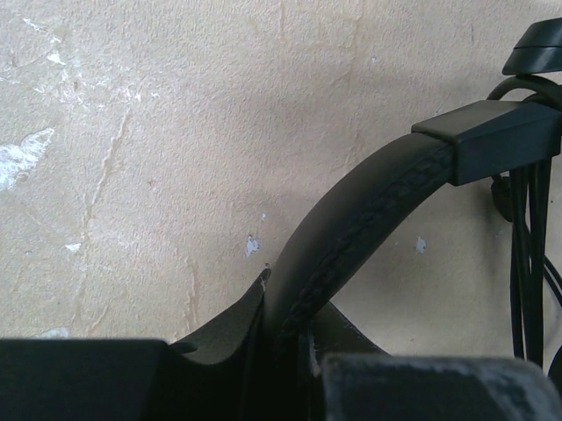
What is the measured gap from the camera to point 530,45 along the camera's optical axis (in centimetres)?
8.3

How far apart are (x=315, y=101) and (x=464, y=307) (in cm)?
11.5

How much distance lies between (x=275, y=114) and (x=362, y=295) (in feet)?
0.27

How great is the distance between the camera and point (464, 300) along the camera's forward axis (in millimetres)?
166

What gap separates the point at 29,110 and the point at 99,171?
0.03m

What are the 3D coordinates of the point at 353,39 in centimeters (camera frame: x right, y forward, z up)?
(2.6, 13.5, 6.2)

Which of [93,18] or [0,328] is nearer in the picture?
[93,18]

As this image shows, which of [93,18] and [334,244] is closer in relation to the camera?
[334,244]

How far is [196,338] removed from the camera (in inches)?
3.39

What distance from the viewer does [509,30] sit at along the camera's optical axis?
14.0 centimetres

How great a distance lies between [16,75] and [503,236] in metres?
0.20

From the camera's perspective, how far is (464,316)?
0.552ft

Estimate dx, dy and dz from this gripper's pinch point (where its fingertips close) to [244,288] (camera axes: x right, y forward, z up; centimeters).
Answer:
(-1.9, 0.5, -0.5)

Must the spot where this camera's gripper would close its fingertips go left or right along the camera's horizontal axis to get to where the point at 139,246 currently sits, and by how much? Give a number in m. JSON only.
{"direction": "left", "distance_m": 0.057}

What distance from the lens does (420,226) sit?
0.510 feet

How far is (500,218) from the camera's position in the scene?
0.16 metres

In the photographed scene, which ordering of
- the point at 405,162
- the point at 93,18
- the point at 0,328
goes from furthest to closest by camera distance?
the point at 0,328
the point at 93,18
the point at 405,162

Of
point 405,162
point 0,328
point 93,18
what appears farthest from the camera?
point 0,328

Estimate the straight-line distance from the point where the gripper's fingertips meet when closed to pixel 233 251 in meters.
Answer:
0.03

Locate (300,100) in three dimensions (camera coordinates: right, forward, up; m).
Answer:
(0.008, 0.138, 0.040)

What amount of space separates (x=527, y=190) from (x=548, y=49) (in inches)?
1.79

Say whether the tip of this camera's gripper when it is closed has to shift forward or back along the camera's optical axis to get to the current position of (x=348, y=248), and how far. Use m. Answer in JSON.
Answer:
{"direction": "back", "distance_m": 0.068}

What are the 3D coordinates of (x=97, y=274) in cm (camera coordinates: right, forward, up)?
(-6.8, 14.6, -2.4)

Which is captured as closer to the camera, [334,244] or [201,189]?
[334,244]

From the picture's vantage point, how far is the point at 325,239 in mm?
83

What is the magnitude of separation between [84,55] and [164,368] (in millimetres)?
121

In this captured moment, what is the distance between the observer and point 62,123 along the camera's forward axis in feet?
0.43
